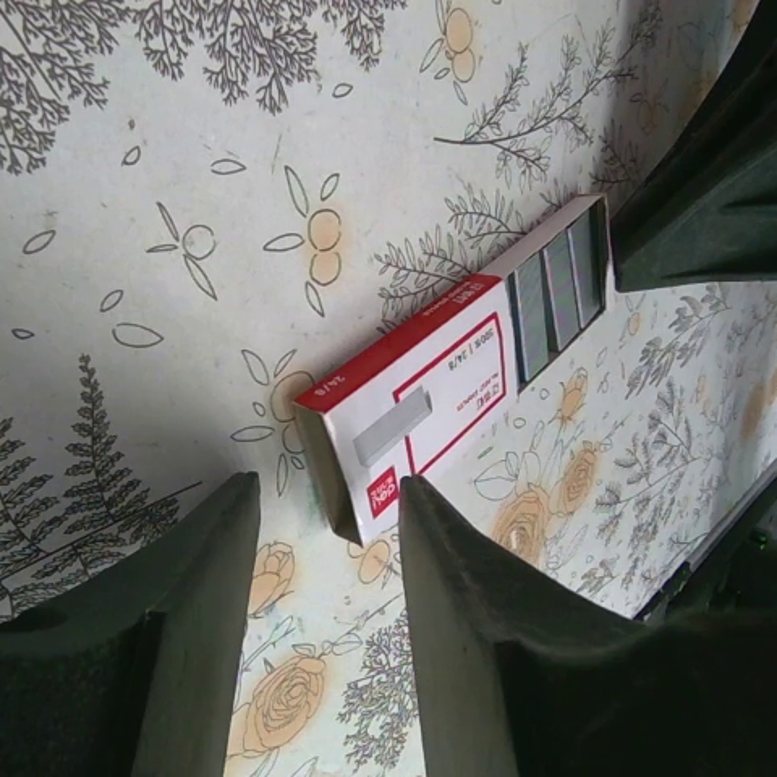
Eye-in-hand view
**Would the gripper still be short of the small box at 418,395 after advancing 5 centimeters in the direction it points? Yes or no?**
No.

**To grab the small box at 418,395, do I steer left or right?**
right

